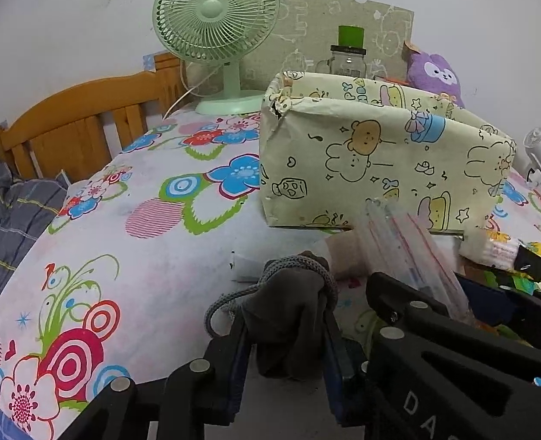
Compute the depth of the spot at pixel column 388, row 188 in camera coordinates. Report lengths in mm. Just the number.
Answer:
171
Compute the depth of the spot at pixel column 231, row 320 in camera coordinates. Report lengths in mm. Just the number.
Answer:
144
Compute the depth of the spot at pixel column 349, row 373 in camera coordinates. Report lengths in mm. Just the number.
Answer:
65
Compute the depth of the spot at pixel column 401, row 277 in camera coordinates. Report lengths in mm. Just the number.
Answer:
116
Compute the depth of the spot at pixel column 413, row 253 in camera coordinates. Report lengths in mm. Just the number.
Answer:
119
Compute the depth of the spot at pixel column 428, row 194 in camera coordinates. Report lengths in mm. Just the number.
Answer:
170
